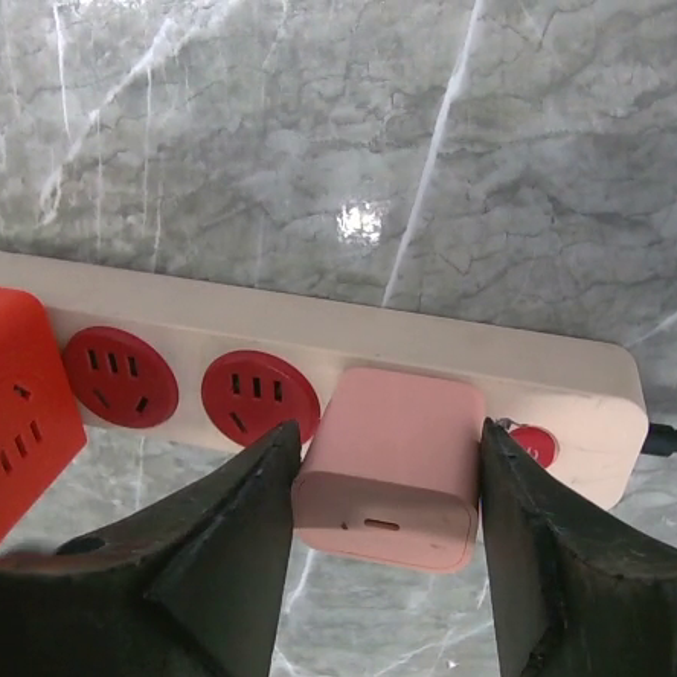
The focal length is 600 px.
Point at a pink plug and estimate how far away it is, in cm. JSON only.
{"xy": [386, 491], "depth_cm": 13.3}
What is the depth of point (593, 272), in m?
0.172
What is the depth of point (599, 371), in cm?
16.8
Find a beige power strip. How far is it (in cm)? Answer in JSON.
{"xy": [572, 388], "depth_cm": 16.0}
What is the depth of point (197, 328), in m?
0.171
